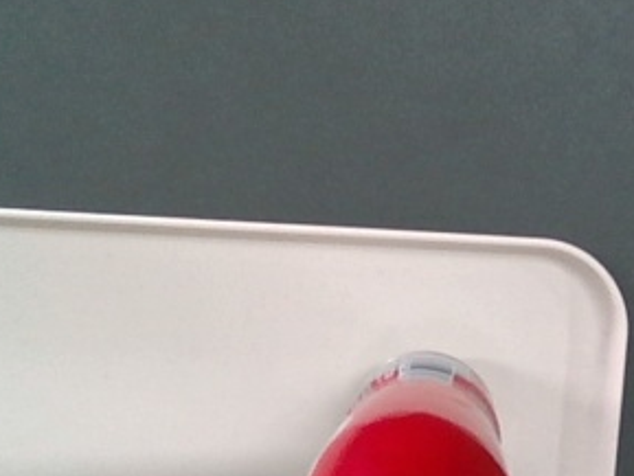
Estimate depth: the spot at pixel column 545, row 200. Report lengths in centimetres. Approx. 31.1 cm.
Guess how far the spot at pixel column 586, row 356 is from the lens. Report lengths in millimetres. Approx. 310 mm.
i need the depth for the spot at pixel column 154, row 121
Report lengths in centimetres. Approx. 32.4 cm.
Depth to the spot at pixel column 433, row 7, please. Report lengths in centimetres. Approx. 31.3 cm.
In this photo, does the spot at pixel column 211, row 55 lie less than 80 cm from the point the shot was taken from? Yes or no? Yes.
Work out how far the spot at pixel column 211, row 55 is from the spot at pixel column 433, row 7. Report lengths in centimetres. Approx. 8.2 cm.
